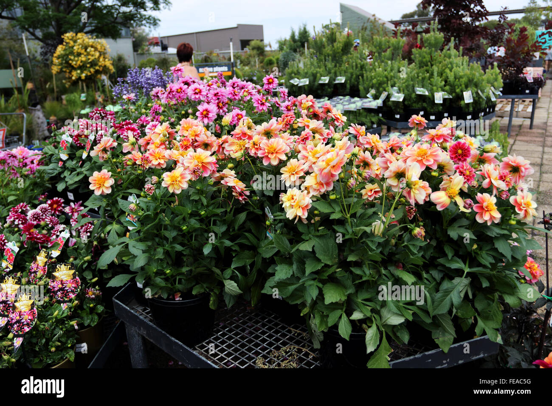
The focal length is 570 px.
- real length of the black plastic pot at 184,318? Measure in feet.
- Maybe 0.6 feet.
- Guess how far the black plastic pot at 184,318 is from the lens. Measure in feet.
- It's about 4.8 feet away.
